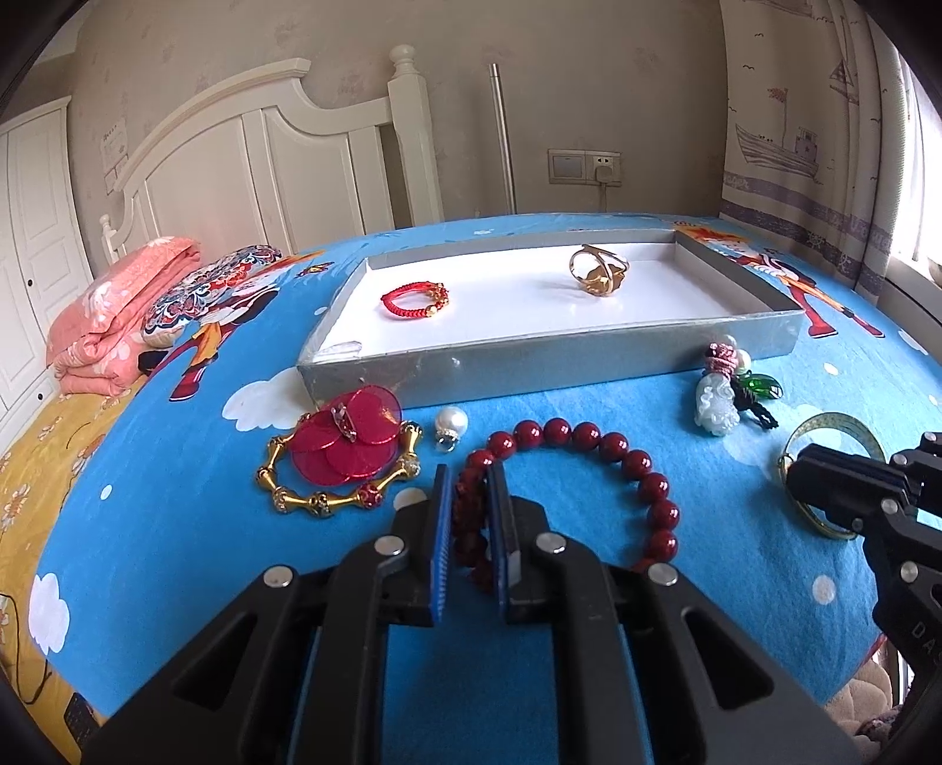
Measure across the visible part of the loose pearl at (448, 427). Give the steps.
Real size ~ 1.8 cm
Endpoints: (437, 444), (460, 409)
Size in pixels = sqrt((460 - 437)**2 + (444 - 409)**2) = 42 px
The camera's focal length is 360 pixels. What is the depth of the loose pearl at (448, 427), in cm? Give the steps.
Depth = focal length * real size / size in pixels = 360 * 1.8 / 42 = 15.4 cm
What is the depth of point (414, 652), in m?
0.084
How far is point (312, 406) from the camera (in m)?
0.182
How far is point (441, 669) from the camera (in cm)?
7.9
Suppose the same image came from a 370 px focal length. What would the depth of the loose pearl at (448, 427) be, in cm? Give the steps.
Depth = focal length * real size / size in pixels = 370 * 1.8 / 42 = 15.9 cm
